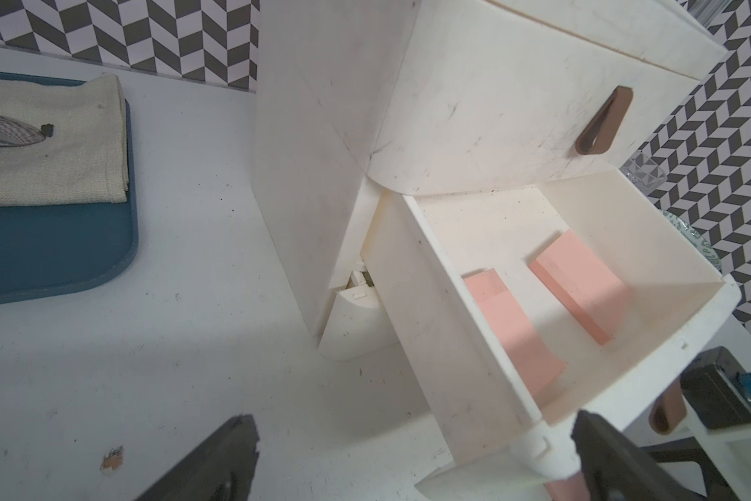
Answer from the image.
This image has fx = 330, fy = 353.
Input: How far does the drawer near column 527, row 215 sit from the gripper fingertips? Round it.
Output: 0.27m
Input: How far to the side of the end effector does the salmon-pink note near column 580, row 280 lie? Round it.
Output: Right: 0.15m
Input: Still short of the salmon-pink note near column 580, row 280 after the jaws advance 0.37m straight ahead? Return a boolean.
Output: False
